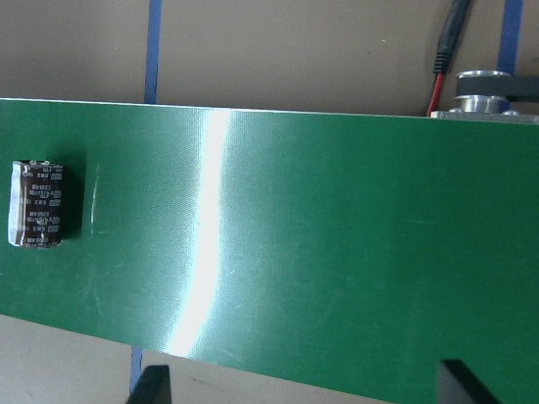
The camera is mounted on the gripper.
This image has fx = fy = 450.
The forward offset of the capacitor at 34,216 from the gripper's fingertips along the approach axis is 5 in.
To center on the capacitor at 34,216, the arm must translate left.
